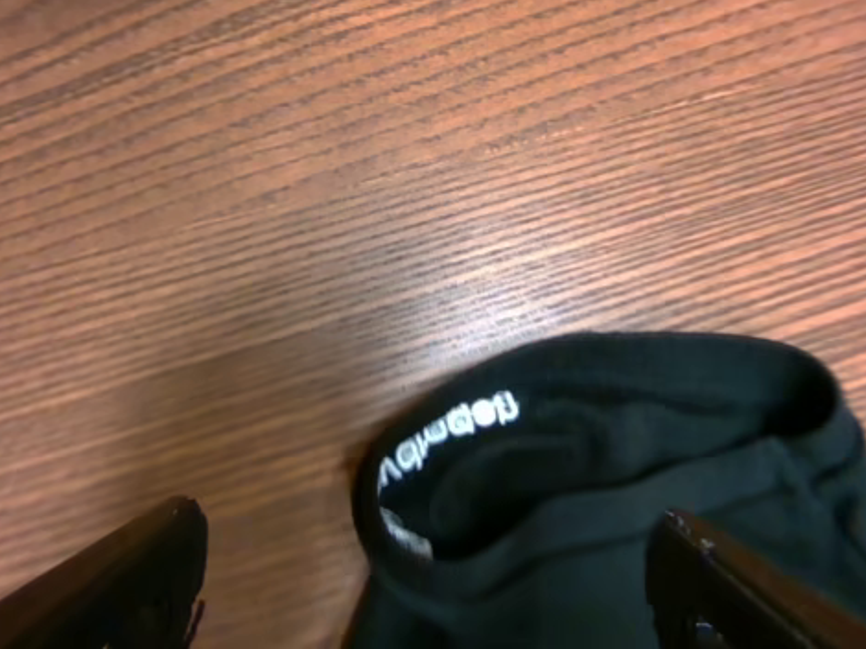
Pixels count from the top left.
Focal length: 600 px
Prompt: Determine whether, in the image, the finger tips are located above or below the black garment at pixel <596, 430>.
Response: Below.

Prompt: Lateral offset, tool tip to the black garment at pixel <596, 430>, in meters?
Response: 0.046 meters right.

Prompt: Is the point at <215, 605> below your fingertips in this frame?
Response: Yes.

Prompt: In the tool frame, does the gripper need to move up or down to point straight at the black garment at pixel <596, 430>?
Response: Down.

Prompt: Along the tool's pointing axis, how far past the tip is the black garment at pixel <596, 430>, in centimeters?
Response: 6.5 centimeters.

